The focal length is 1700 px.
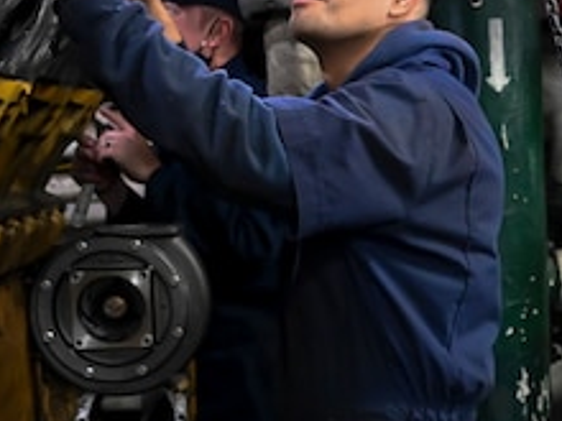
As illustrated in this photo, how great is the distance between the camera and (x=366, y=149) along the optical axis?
2302mm

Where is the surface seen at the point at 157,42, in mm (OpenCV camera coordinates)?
(-156, -213, 2142)

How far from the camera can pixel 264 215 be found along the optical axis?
2.93 metres

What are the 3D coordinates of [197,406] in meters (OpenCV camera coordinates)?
(-0.15, 0.35, 3.05)

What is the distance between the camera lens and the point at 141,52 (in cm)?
214

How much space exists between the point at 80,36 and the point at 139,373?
695 millimetres

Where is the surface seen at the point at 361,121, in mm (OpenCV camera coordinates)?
(107, -119, 2286)

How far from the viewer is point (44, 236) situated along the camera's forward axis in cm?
277

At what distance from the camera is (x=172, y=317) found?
2.63 metres

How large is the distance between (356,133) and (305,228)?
0.14 metres

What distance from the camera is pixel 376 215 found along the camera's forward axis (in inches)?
91.9

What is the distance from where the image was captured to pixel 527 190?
3.40 metres

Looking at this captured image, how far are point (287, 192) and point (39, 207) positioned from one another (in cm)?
68

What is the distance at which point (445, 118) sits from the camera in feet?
7.90

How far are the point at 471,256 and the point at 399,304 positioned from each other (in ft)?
0.54

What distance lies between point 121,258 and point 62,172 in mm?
543

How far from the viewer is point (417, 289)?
7.98 feet

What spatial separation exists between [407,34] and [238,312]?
77cm
